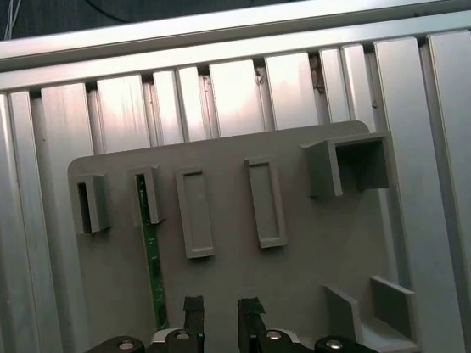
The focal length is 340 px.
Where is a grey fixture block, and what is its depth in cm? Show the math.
Location: (332, 174)
Opposite edges: (309, 171), (393, 158)
Apparent span = sqrt((393 - 309)^2 + (171 - 158)^2) = 85 px
Real span ≈ 4.8 cm
Distance = focal length * real span / apparent span = 340 * 4.8 / 85 = 19.2 cm
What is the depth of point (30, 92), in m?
0.238
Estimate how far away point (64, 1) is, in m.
1.074
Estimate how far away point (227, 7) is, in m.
1.077
